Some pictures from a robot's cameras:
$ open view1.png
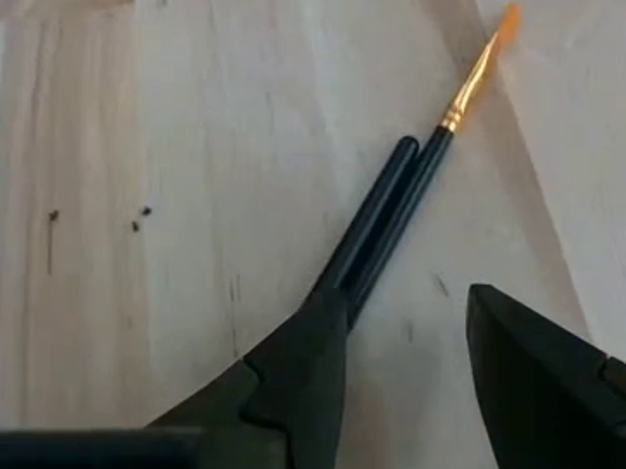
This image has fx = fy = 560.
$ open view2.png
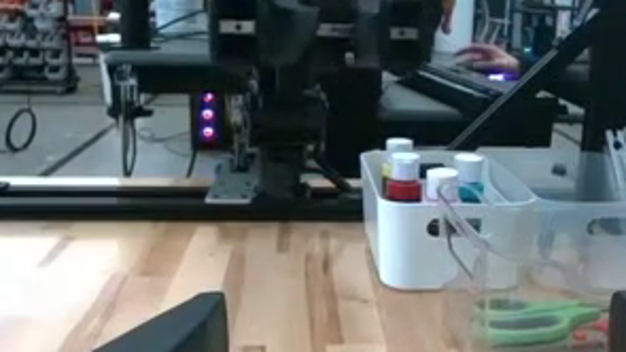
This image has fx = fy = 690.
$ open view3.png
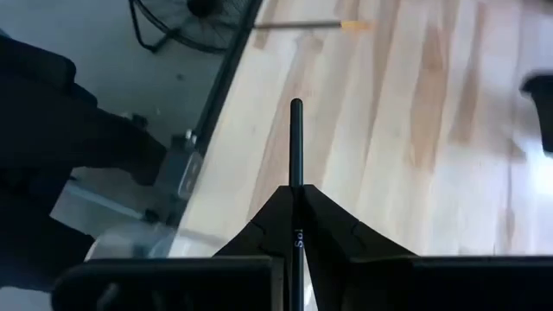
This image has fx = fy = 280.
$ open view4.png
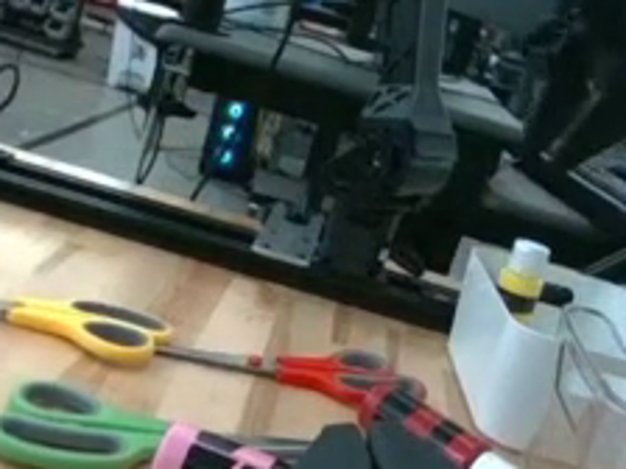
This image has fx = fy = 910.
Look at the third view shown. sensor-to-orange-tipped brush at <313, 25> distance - 38.1 cm
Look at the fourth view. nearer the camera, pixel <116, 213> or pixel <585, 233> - Pixel <116, 213>
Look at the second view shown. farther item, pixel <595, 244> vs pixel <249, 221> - Pixel <249, 221>
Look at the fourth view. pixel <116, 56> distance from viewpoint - 485.8 cm
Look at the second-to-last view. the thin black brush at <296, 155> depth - 11.1 cm
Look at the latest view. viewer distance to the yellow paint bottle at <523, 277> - 67.5 cm
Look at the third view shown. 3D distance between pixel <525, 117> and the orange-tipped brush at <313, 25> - 31.7 cm
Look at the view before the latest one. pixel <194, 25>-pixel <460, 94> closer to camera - Pixel <460, 94>
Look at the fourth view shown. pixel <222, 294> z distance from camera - 68.9 cm
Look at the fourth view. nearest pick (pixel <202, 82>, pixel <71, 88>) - Pixel <202, 82>
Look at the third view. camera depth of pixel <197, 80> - 120.4 cm
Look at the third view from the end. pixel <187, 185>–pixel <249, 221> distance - 11.1 cm
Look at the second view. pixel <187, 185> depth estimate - 84.1 cm
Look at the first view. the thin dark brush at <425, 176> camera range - 12.4 cm
